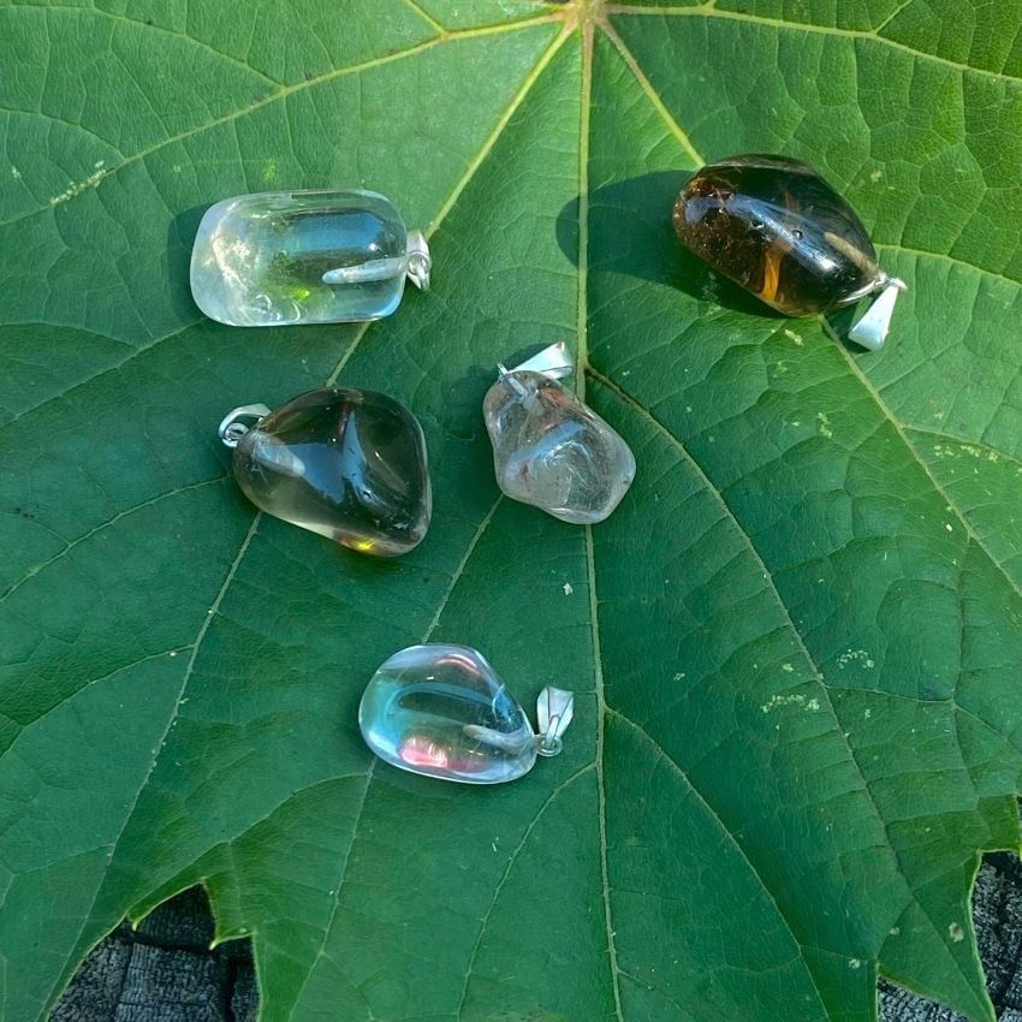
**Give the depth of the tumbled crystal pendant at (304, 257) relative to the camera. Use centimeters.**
21.2 centimeters

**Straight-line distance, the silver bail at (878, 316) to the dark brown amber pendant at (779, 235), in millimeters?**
16 millimeters

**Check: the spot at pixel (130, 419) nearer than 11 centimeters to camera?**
no

